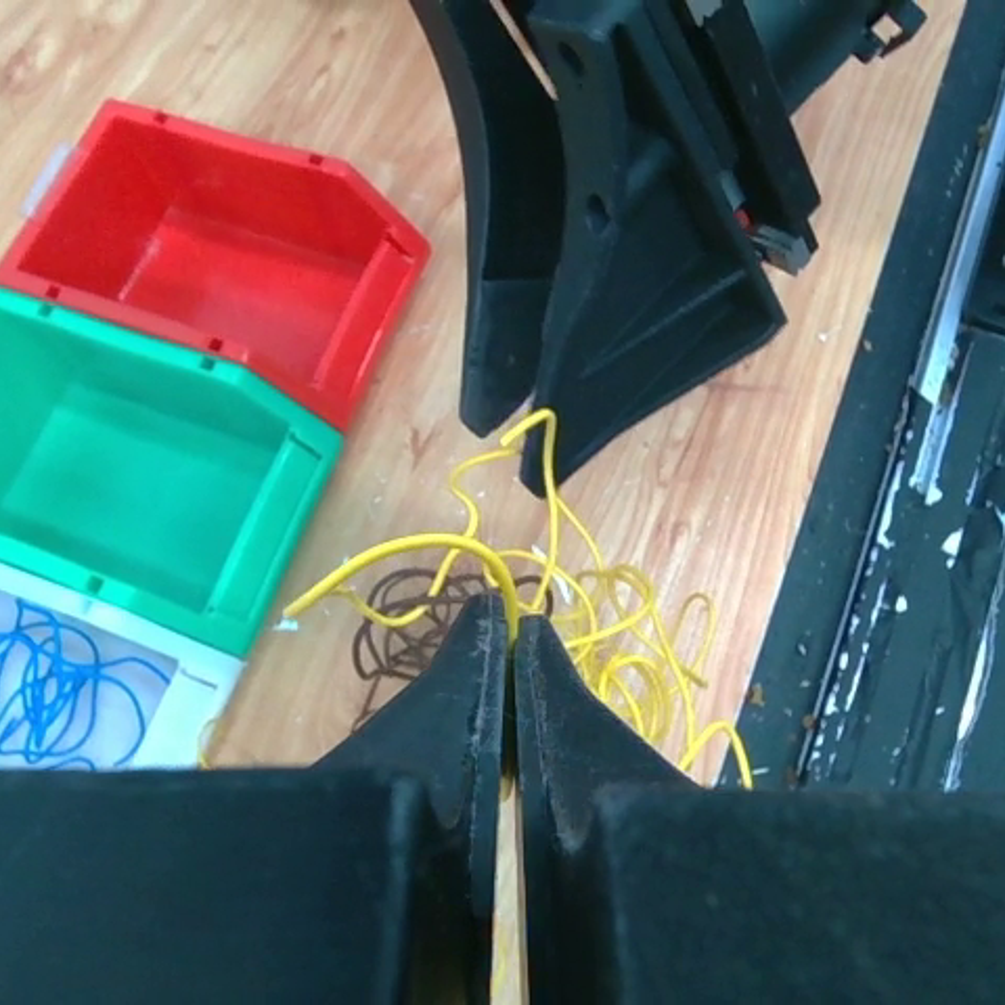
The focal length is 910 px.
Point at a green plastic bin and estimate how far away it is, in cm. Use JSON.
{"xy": [101, 455], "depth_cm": 49.1}
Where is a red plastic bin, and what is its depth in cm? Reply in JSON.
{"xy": [218, 239], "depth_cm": 53.1}
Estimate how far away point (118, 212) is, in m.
0.495
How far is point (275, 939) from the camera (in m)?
0.031
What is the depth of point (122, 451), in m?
0.491
